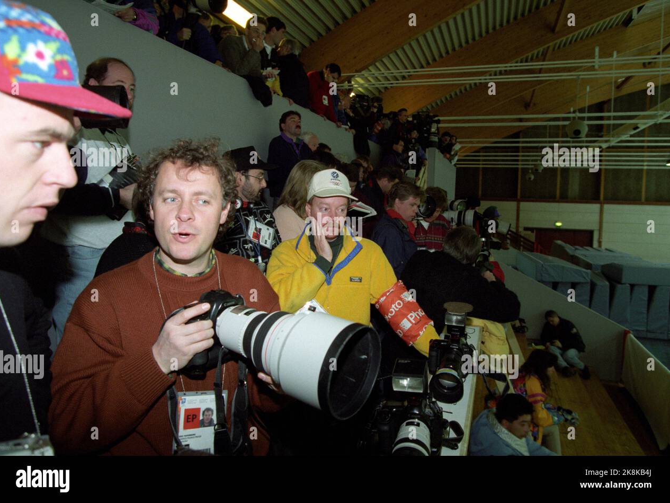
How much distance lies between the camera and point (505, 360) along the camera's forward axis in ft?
8.31

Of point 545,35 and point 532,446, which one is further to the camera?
point 545,35

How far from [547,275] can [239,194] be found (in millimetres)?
7773

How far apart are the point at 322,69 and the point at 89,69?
4.75 meters

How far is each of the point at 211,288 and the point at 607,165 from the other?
13.4 metres

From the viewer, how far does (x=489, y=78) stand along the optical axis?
14.5 feet

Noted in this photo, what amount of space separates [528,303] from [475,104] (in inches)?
252

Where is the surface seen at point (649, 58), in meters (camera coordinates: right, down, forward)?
(4.29, -2.63, 5.53)

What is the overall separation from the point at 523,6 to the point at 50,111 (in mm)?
9143

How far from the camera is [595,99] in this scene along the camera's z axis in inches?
555

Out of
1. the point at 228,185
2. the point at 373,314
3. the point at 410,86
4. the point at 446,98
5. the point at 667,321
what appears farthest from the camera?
the point at 446,98

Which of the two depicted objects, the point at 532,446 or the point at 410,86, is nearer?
the point at 532,446

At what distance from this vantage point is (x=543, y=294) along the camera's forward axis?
286 inches

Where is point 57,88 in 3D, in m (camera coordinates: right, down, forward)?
(-0.40, -0.24, 0.59)

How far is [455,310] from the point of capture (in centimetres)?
153

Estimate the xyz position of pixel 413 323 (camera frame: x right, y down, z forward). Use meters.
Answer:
(0.35, 0.31, 1.77)

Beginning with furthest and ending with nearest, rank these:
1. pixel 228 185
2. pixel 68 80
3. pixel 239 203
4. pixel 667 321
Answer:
pixel 667 321, pixel 239 203, pixel 228 185, pixel 68 80

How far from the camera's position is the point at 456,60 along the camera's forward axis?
8.14m

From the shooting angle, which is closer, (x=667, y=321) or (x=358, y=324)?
(x=358, y=324)

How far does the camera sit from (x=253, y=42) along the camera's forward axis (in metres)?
3.16

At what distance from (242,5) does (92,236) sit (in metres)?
4.32

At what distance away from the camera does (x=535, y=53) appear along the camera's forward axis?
10589 mm

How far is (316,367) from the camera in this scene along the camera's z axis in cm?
74
